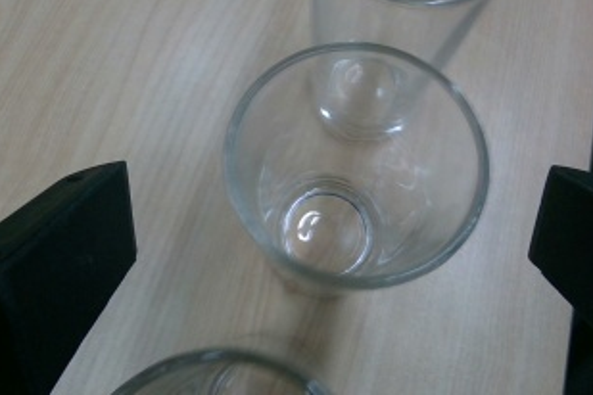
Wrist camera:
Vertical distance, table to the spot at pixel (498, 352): 0.0 cm
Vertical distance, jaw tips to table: 9.4 cm
